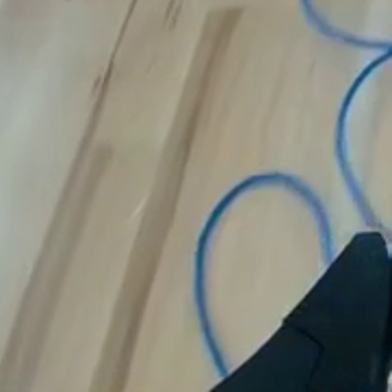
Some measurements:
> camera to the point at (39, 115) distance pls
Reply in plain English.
Close to 13 inches.
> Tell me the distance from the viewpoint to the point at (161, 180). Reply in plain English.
Estimated at 11 inches.
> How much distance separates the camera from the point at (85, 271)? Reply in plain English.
Roughly 11 inches from the viewpoint.
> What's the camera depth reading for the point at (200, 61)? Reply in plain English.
Looks like 12 inches.
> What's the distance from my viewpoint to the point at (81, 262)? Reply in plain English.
That's 11 inches.
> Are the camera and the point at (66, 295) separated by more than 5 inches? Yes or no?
yes
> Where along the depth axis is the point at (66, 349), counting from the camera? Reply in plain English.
I'd estimate 11 inches.
